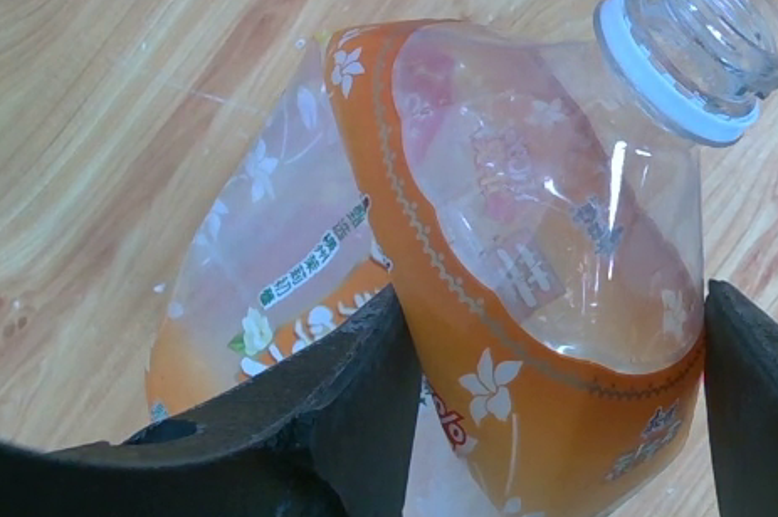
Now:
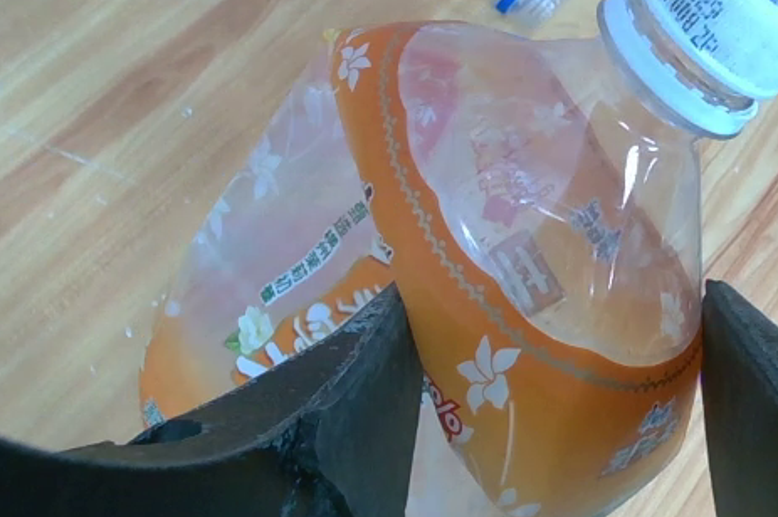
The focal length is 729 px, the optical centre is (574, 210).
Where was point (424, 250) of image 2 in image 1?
moved
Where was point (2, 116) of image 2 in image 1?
[153, 69]
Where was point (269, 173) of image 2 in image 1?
moved
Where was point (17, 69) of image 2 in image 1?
[157, 24]
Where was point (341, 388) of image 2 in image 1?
on the gripper
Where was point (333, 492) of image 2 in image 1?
on the gripper
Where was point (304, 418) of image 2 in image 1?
on the gripper
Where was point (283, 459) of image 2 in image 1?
on the gripper
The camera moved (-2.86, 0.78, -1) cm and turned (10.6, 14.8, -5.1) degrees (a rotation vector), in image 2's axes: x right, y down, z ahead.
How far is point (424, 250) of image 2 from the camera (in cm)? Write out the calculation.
In image 1: it moved, so can't triangulate
Depth ≈ 11.9 cm
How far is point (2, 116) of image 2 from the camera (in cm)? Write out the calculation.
In image 1: (153, 69)
Lens distortion: too large to triangulate
Depth ≈ 23.3 cm
